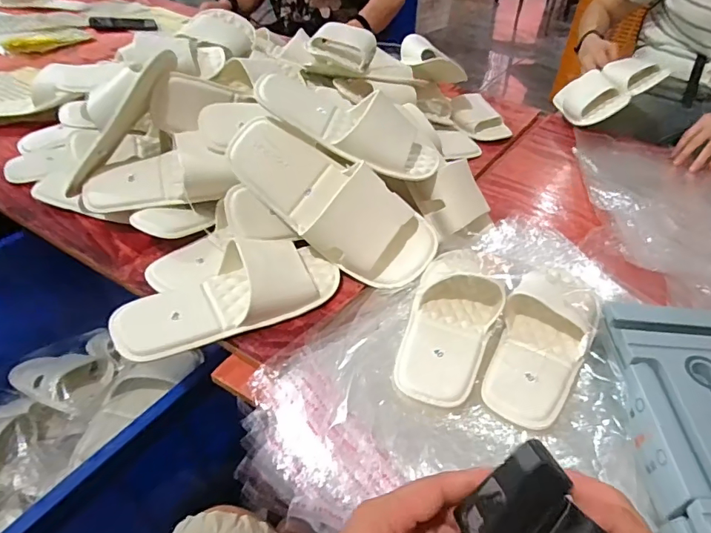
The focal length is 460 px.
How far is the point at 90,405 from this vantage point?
80.6cm

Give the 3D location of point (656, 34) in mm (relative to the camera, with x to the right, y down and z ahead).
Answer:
(804, -619, 1143)

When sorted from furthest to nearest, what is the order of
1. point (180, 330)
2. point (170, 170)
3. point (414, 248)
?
point (170, 170)
point (414, 248)
point (180, 330)

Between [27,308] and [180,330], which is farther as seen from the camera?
[27,308]

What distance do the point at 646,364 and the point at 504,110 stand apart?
2.679ft

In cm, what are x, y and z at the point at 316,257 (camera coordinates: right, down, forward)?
(-4.7, -1.1, 60.6)

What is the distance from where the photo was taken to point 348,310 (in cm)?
55.4

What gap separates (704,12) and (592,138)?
439mm

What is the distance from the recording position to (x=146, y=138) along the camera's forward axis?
31.46 inches

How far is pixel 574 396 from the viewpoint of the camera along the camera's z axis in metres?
0.446

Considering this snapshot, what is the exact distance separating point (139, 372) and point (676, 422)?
2.584 feet

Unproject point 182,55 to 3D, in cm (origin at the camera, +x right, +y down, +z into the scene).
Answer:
(-25.1, -31.1, 70.9)

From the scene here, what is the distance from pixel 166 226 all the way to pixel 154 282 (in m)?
0.082

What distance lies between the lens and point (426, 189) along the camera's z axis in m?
0.638

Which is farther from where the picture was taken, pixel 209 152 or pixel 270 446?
pixel 209 152

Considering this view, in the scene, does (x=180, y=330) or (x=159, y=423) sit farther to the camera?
(x=159, y=423)

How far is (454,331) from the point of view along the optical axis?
0.488 metres

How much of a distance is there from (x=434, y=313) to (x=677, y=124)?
105.7cm

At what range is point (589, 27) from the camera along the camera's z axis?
1.119m

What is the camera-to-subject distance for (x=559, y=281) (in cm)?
55.2

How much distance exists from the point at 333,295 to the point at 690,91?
44.65 inches

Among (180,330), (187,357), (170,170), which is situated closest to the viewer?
(180,330)

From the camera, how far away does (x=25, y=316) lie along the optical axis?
0.938 metres
